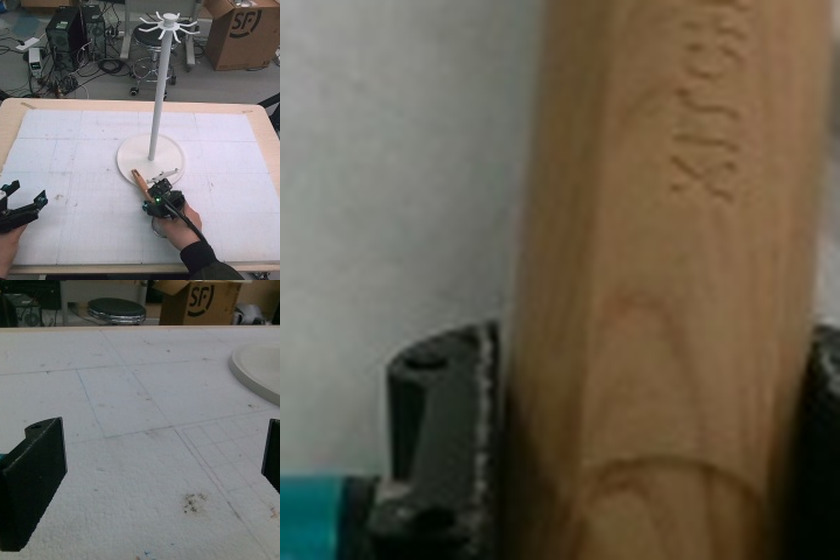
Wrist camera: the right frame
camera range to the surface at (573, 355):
8.4cm
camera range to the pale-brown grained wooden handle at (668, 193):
8.5cm
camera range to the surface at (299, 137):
12.1cm
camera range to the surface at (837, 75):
11.4cm
